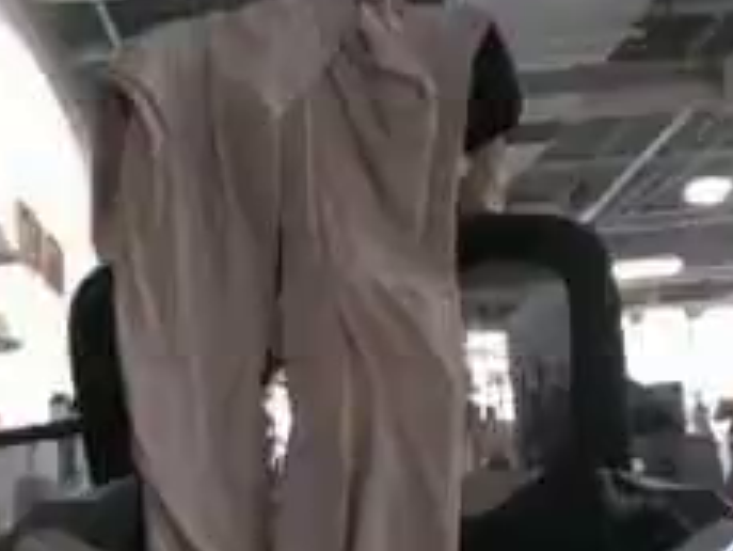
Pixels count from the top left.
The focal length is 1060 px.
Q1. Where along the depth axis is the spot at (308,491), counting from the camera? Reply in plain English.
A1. Roughly 76.3 cm from the viewpoint.

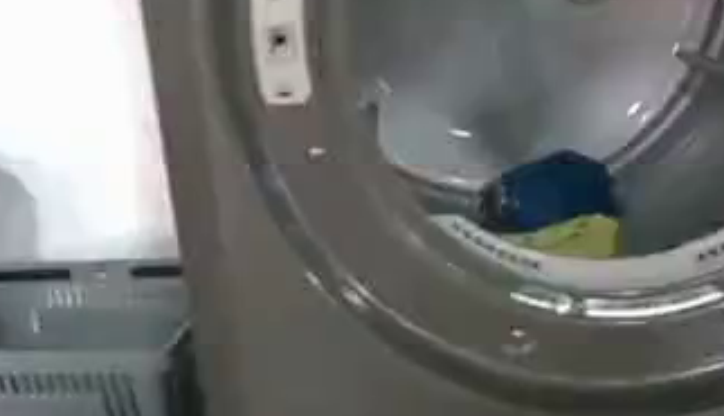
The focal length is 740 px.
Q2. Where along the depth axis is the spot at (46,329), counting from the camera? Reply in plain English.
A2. Roughly 12.1 cm from the viewpoint.

